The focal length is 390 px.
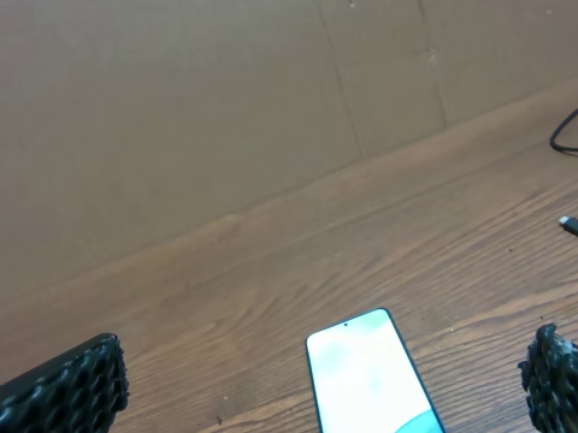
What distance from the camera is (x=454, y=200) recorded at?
0.44 m

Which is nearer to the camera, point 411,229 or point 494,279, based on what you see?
point 494,279

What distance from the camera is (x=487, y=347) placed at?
268mm

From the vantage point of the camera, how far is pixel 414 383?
0.26m

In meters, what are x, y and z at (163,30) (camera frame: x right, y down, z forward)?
(-0.167, -0.248, 0.531)

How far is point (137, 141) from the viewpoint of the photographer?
0.58 metres

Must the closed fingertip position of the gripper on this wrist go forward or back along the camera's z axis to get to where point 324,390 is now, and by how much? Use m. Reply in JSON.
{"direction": "forward", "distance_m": 0.188}

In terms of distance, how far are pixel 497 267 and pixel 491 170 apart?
18.1 cm

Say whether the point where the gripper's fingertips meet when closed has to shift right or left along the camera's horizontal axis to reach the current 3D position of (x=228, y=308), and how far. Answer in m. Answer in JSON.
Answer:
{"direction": "left", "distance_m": 0.069}

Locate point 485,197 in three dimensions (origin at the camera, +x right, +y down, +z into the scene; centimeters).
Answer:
(21.8, -2.1, 41.8)

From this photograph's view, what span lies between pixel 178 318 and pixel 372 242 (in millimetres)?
230

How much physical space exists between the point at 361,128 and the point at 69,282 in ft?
1.71

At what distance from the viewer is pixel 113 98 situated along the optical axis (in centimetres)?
55.5

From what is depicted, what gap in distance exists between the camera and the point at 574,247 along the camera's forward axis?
12.35 inches

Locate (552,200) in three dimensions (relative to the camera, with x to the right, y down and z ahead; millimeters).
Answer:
(265, -16, 375)

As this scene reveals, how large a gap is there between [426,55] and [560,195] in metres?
0.31

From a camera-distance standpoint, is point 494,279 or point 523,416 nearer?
point 523,416

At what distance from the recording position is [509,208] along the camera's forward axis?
1.276 ft

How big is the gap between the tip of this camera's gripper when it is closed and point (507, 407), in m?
0.20

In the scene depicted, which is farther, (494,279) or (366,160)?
(366,160)

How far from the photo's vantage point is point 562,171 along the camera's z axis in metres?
0.41

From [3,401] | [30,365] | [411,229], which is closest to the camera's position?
[3,401]

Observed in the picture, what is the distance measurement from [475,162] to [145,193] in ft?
1.56

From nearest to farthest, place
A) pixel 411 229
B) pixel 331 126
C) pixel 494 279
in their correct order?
pixel 494 279
pixel 411 229
pixel 331 126

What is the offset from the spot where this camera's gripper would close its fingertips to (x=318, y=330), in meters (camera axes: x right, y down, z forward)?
(0.021, 0.067, 0.251)

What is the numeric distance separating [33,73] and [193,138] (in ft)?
0.71

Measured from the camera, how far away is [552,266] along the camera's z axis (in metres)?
0.31
